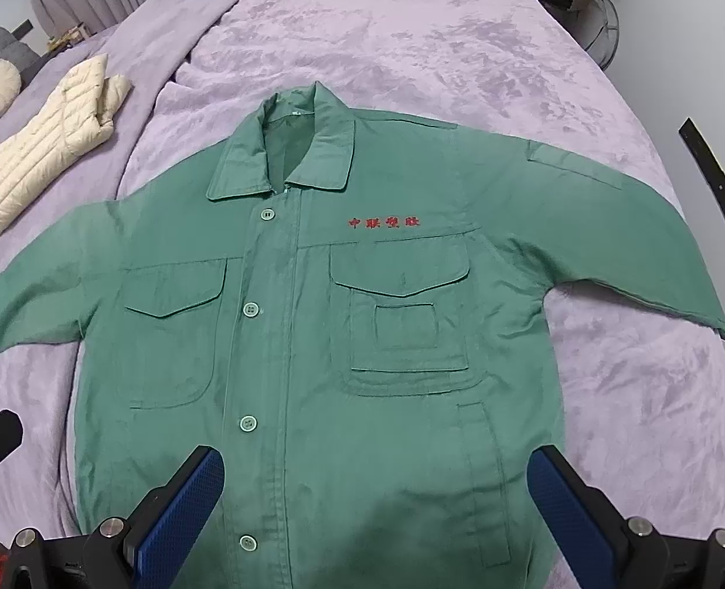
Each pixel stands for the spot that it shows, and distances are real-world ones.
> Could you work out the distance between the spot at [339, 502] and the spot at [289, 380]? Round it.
about 11 cm
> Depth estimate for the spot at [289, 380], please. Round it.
about 29 cm
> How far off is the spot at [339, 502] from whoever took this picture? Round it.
about 24 cm
